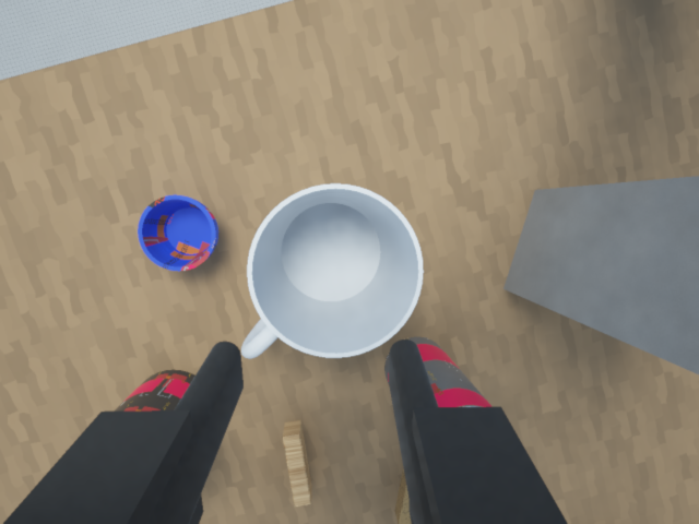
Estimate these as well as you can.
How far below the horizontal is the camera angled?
roughly 82 deg

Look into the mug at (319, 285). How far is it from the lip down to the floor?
roughly 0.11 meters

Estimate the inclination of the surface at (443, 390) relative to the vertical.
roughly 0 deg

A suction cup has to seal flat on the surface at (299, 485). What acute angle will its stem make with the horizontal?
roughly 90 deg

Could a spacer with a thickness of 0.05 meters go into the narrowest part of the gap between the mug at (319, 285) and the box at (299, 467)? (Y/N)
Y

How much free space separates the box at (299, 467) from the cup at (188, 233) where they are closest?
roughly 0.15 meters

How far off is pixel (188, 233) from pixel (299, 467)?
roughly 0.20 meters

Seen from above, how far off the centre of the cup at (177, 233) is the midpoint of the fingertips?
roughly 0.10 meters

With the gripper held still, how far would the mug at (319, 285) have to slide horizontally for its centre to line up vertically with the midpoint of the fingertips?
roughly 0.02 meters

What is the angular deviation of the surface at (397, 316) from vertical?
roughly 1 deg

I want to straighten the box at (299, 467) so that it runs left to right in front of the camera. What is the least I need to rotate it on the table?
roughly 82 deg

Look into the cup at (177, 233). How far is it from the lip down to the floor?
roughly 0.03 meters

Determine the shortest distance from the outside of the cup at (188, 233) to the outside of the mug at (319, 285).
roughly 0.04 meters

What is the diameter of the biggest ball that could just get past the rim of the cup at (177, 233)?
roughly 0.05 meters

